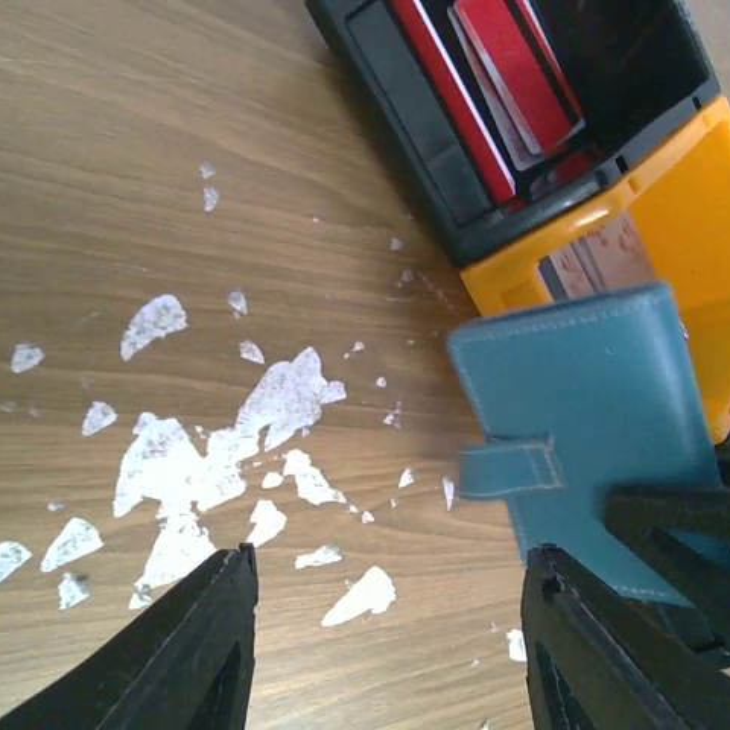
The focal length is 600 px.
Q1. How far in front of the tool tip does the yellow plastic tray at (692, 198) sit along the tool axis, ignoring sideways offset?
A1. 27.5 centimeters

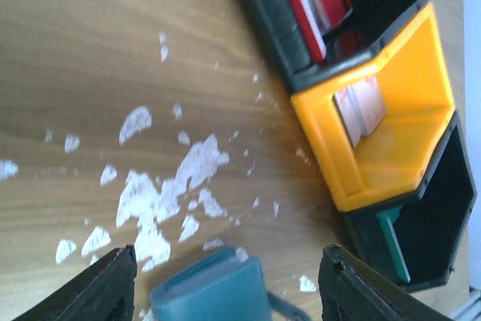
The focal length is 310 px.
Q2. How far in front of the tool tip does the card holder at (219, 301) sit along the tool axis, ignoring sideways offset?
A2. 6.6 centimeters

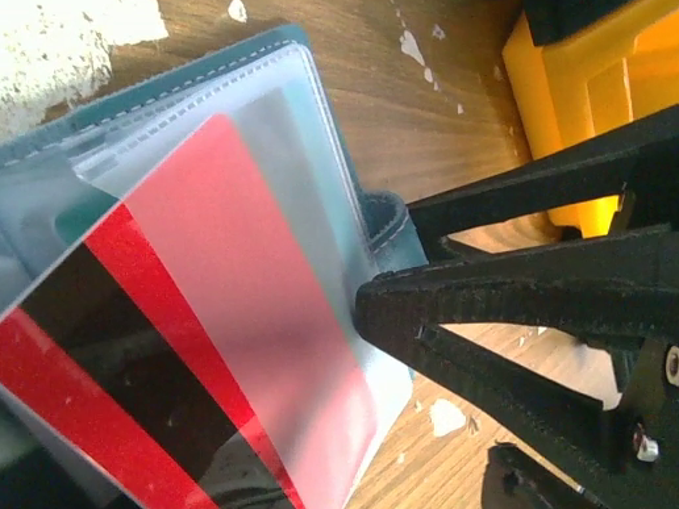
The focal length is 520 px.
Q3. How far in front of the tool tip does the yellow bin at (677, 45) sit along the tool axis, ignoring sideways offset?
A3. 25.9 centimeters

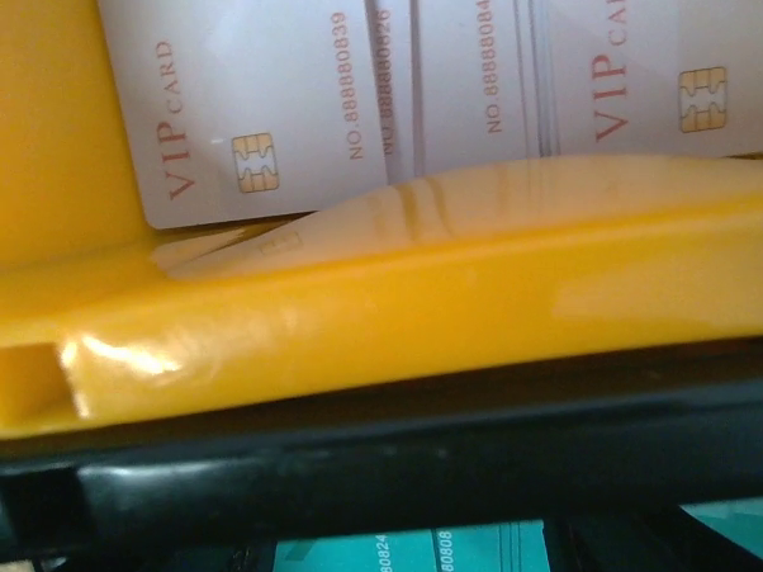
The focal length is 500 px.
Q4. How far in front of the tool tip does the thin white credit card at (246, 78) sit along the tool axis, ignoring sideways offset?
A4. 3.4 centimeters

